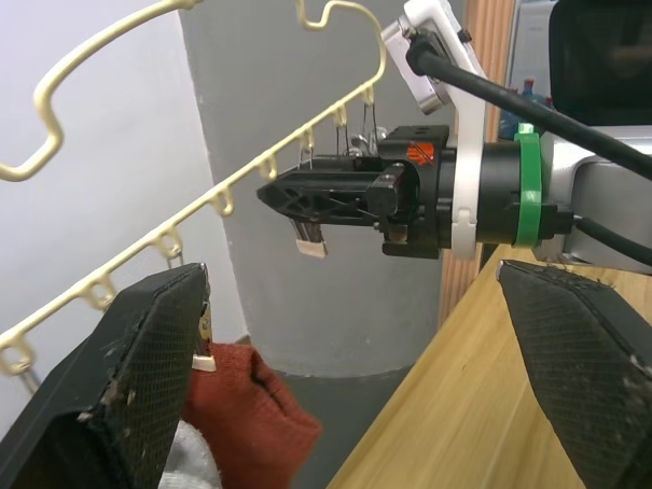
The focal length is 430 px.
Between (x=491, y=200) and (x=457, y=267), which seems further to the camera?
(x=457, y=267)

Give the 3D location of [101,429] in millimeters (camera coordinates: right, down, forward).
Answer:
(-31, 25, 57)

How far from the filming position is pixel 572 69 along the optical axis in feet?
3.62

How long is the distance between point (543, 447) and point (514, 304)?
303 mm

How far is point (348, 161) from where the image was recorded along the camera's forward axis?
0.20 m

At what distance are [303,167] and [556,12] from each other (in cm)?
118.8

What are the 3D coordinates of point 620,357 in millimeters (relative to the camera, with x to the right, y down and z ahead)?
(45, 17, 64)

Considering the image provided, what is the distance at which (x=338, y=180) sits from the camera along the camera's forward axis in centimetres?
19.0

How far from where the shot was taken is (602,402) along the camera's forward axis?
68mm

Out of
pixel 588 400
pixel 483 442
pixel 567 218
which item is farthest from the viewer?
pixel 483 442

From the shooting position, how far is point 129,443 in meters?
0.06

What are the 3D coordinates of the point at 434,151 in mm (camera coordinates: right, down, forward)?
(47, -41, 183)

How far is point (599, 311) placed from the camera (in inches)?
2.78

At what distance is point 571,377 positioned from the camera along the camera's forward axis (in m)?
0.08

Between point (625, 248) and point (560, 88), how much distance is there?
118.4 centimetres

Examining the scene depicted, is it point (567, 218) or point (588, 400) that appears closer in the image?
point (588, 400)

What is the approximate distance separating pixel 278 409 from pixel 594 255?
149 millimetres

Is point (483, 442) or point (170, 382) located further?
point (483, 442)

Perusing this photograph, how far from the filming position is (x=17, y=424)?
0.06m

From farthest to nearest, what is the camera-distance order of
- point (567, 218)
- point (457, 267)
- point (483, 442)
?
point (457, 267) → point (483, 442) → point (567, 218)

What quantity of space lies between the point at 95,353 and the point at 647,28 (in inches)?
53.61

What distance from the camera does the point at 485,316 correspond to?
1.543ft

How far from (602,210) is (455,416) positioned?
0.25 meters
